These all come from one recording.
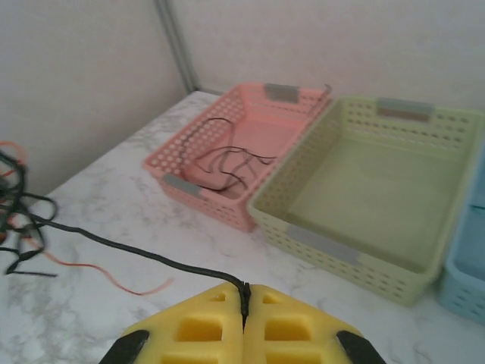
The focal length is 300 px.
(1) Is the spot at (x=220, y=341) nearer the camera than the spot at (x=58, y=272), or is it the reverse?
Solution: The spot at (x=220, y=341).
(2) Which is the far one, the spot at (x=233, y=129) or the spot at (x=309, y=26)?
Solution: The spot at (x=233, y=129).
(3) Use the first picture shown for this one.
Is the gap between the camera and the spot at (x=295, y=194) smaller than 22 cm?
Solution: No.
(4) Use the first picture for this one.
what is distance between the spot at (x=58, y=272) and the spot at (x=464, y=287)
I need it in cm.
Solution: 53.9 cm.
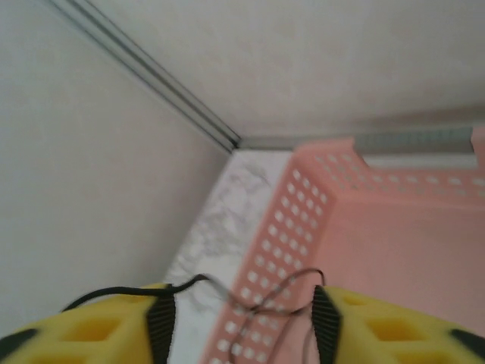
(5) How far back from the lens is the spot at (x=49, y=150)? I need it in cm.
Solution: 42.2 cm.
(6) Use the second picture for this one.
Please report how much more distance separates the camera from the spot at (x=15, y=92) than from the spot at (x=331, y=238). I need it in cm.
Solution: 8.7 cm.
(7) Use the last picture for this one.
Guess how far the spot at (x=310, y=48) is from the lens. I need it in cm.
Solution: 28.4 cm.
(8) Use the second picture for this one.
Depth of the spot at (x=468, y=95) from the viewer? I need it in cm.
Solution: 24.8 cm.
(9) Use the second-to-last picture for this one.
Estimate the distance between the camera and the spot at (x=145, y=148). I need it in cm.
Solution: 68.7 cm.
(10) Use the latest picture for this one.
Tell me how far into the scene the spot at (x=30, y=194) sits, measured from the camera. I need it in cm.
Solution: 41.3 cm.
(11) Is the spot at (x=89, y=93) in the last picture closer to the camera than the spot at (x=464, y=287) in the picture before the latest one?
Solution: No.
